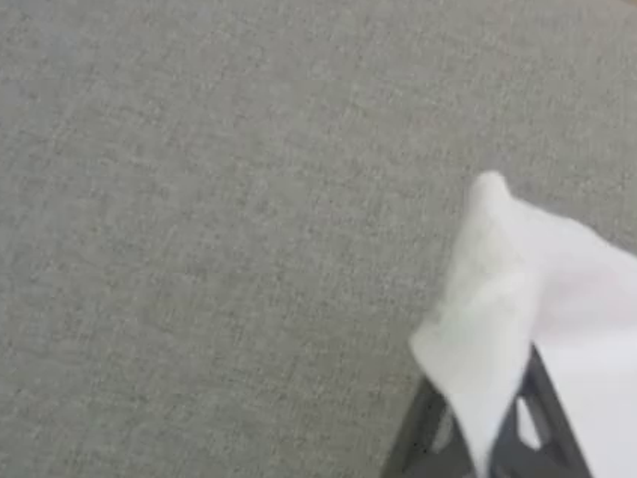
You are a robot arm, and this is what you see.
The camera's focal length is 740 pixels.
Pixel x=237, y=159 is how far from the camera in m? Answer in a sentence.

Pixel x=237, y=159 sits about 0.240 meters away.

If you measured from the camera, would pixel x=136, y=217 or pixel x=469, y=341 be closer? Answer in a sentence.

That's pixel x=469, y=341.

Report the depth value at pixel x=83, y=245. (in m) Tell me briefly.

Approximately 0.223 meters.

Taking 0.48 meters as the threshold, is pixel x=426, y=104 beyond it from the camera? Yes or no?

no

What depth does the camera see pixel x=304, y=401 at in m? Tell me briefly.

Roughly 0.199 meters from the viewpoint.

